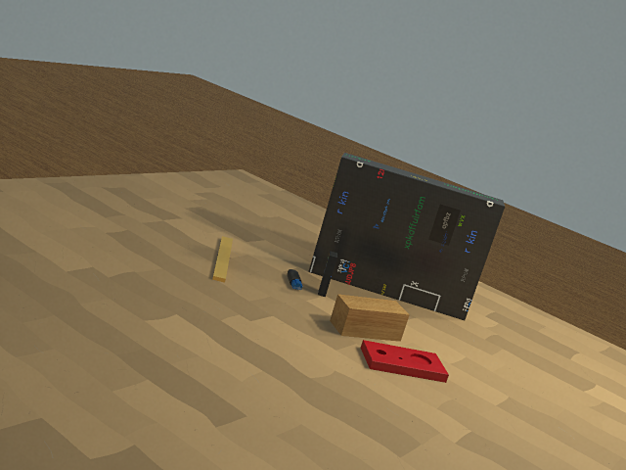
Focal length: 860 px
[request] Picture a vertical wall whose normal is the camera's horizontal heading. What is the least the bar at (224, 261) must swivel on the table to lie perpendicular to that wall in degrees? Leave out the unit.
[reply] 7
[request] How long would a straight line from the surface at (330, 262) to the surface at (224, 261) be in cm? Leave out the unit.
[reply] 14.1
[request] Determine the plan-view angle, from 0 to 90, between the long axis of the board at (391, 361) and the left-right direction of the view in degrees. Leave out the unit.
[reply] 9
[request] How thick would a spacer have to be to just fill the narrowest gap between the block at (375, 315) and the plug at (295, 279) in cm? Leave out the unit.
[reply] 8.1
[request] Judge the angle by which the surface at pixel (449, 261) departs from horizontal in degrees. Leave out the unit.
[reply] 90
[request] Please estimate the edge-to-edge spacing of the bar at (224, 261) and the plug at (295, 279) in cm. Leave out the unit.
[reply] 8.0
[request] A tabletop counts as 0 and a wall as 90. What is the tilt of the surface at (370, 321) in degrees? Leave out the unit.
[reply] 90
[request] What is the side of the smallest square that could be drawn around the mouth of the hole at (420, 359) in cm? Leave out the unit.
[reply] 2.6
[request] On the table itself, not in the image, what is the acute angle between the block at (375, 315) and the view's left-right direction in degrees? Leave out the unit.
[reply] 20
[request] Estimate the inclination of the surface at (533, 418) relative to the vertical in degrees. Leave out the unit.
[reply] 90
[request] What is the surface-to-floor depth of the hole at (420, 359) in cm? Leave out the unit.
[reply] 0.4
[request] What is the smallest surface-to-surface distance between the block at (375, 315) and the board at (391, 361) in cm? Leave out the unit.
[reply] 2.7
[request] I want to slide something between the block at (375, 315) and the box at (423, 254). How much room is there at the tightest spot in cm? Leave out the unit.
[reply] 10.8
